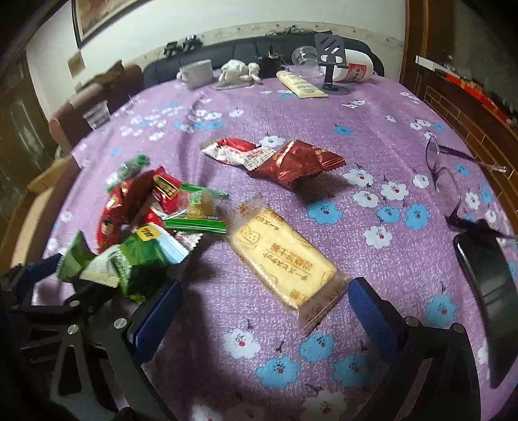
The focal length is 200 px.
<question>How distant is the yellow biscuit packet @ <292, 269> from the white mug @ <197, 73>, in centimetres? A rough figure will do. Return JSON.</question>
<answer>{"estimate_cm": 50}</answer>
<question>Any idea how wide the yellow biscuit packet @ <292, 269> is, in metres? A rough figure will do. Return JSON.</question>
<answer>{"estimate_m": 0.04}</answer>
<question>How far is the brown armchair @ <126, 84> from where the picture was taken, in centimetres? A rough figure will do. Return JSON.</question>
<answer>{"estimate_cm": 102}</answer>
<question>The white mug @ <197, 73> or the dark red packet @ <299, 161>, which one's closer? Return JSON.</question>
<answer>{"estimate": "dark red packet"}</answer>
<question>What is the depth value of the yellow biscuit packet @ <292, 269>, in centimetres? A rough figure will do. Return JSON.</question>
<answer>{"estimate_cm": 11}</answer>
